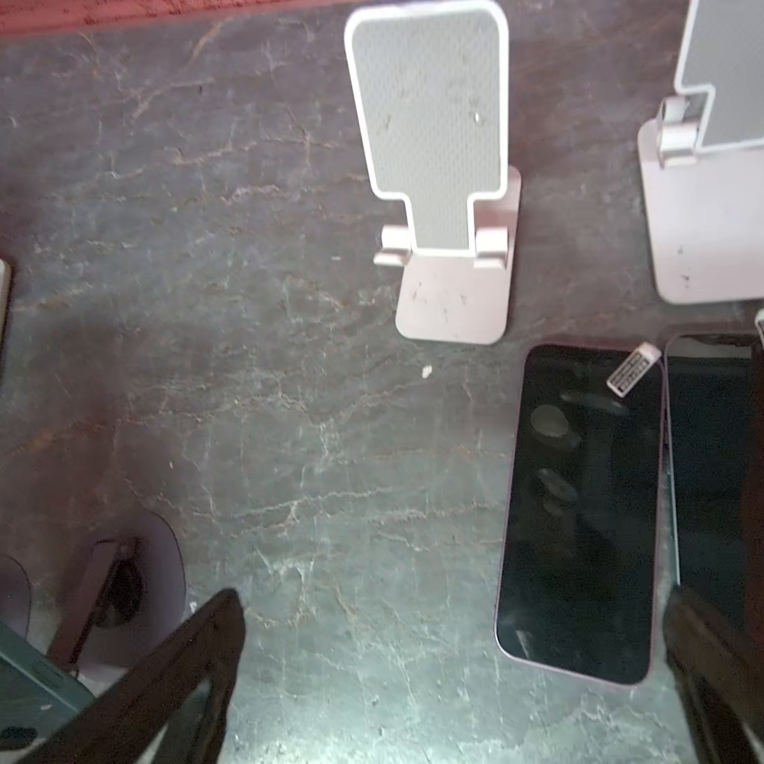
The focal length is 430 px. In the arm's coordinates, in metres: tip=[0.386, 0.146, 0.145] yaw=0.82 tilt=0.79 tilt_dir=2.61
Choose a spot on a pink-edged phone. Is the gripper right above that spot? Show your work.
Pink-edged phone: at (577, 509)
Where the gripper would land: (502, 566)
Offset right in the image ≈ 0.038 m
Offset up in the image ≈ 0.024 m
Image right, in the arm's axes = (cos(yaw), sin(yaw)) = (cos(0.82), sin(0.82)) = (0.682, 0.731)
Image up, in the arm's axes = (-sin(yaw), cos(yaw)) = (-0.731, 0.682)
Move = offset right × image right + offset up × image up = 0.038 × (0.682, 0.731) + 0.024 × (-0.731, 0.682) = (0.008, 0.044) m
Target = tip + move = (0.386, 0.146) + (0.008, 0.044) = (0.394, 0.190) m
Length of the move = √(0.008² + 0.044²) = 0.045 m
Lined up (within 0.02 m)? 0.045 ≥ 0.02, so no
